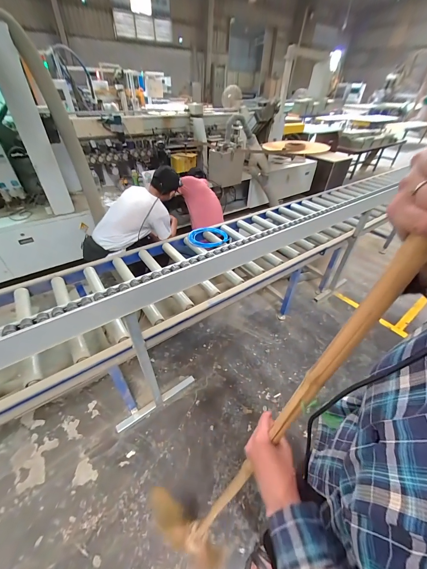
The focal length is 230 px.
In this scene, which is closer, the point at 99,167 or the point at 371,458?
the point at 371,458

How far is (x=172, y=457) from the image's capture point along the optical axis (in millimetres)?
1167

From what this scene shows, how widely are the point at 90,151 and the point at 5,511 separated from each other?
8.916 feet

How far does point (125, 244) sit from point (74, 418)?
1.10 metres

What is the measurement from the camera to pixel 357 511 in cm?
20.8

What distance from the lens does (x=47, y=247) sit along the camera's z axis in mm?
1991

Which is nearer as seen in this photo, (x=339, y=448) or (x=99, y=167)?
(x=339, y=448)

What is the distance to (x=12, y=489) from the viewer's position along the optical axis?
108.7cm

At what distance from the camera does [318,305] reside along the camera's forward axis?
6.592ft

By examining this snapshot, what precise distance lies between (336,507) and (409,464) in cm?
23.2

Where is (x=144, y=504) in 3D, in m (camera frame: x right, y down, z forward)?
(-0.317, 1.009, 1.044)

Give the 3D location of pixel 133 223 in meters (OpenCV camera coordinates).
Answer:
(-0.558, -0.429, 1.595)

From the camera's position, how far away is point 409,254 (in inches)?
8.04

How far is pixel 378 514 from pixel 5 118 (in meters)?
2.88

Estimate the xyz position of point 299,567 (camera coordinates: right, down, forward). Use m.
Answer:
(0.103, 0.339, 0.273)

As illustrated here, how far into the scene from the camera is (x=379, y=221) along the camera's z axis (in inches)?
82.22

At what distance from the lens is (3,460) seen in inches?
46.04

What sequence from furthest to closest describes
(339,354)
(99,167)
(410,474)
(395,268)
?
(99,167) > (339,354) > (395,268) > (410,474)

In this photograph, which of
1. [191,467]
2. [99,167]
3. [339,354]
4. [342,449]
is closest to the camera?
[339,354]

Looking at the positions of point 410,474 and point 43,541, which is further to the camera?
point 43,541

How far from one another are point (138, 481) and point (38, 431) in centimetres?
63.6

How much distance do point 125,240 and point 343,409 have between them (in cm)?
153.9

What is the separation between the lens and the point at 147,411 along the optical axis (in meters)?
1.29
